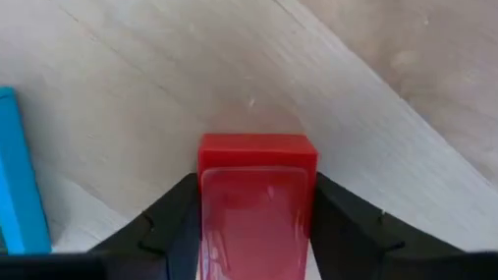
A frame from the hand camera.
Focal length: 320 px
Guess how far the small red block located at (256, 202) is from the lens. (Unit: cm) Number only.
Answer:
9.2
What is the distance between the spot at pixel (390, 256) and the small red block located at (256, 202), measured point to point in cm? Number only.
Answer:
3.9
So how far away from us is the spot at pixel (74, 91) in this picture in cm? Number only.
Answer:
9.6
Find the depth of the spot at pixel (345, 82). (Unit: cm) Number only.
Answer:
10.1
